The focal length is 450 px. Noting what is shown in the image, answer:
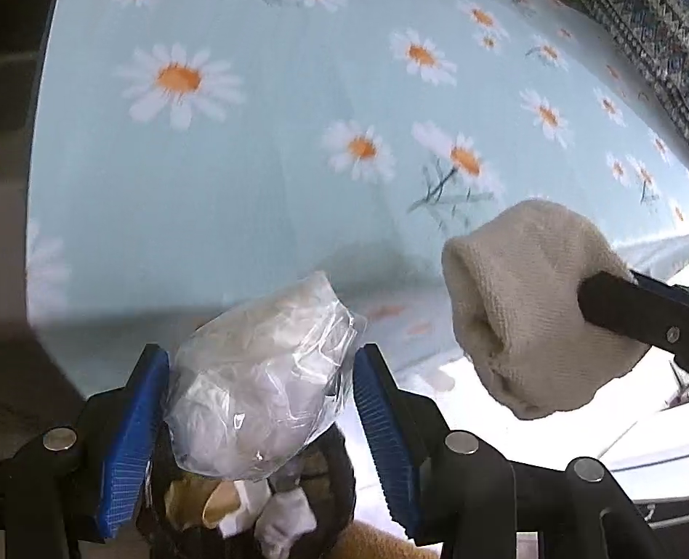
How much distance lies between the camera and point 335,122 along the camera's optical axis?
0.236 meters

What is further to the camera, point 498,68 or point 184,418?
point 498,68

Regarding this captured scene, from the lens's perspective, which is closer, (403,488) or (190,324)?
(403,488)

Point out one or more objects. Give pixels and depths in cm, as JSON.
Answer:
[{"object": "daisy tablecloth", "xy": [299, 108], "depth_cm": 22.9}, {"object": "black trash bin", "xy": [256, 529], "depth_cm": 48.5}]

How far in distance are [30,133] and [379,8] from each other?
0.281 m

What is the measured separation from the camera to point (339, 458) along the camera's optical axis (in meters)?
0.517

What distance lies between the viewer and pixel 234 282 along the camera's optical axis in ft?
0.578

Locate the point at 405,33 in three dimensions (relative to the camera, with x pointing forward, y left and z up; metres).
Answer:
(0.311, -0.054, 0.189)

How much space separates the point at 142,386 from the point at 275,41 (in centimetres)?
23.3

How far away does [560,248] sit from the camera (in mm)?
148

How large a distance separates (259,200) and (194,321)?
0.202 ft

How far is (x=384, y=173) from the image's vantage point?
0.234 meters

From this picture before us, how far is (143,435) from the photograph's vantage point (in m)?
0.085

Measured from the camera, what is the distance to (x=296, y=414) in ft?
0.333

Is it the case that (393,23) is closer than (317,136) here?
No

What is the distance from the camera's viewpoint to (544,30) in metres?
0.469

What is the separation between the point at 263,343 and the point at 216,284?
79 millimetres

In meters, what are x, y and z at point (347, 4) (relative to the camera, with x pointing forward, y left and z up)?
(0.299, -0.010, 0.209)
